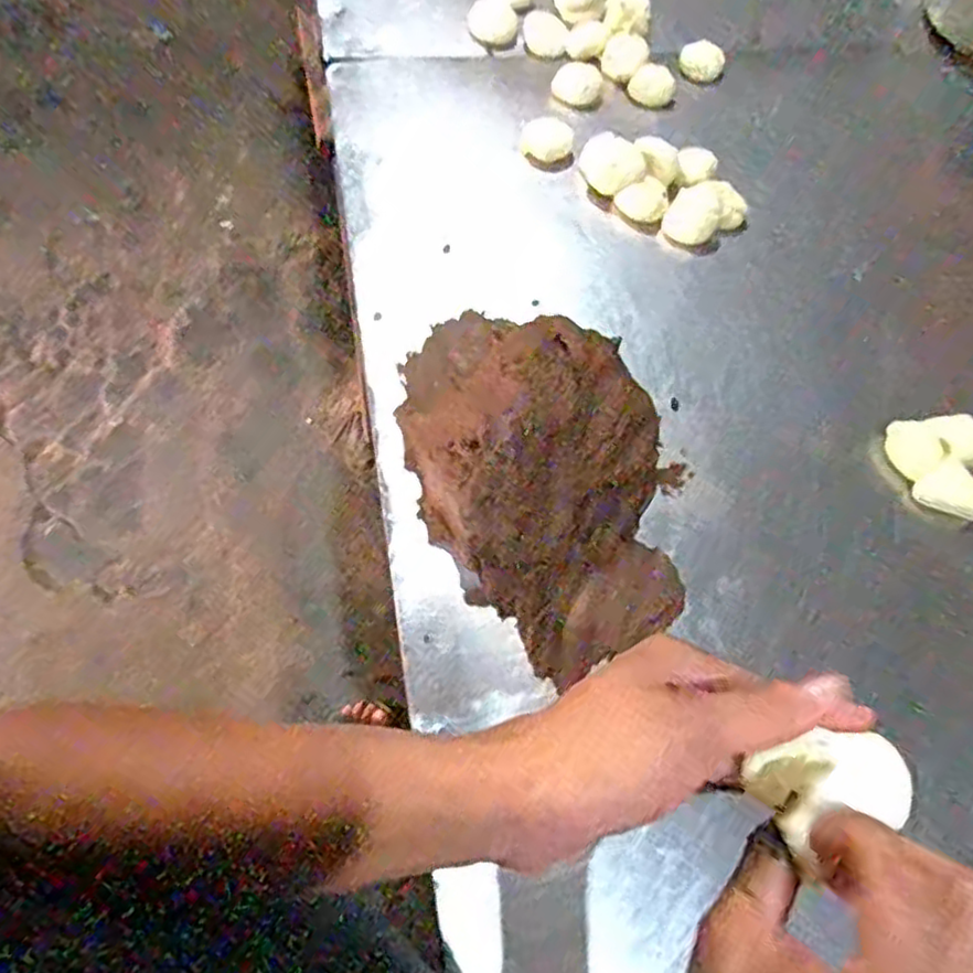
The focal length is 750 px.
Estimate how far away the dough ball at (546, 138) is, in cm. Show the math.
Edge pixels: (519, 141), (574, 141)
Physical size ≈ 6.5 cm
Size in pixels = 574 − 519 = 55 px
Distance from the camera = focal length × physical size ÷ size in pixels = 750 × 6.5 ÷ 55 = 88.6 cm
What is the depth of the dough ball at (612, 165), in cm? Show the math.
Edge pixels: (584, 180), (636, 146)
Physical size ≈ 7.1 cm
Size in pixels = √((636 − 584)² + (180 − 146)²) = 62 px
Distance from the camera = focal length × physical size ÷ size in pixels = 750 × 7.1 ÷ 62 = 85.9 cm
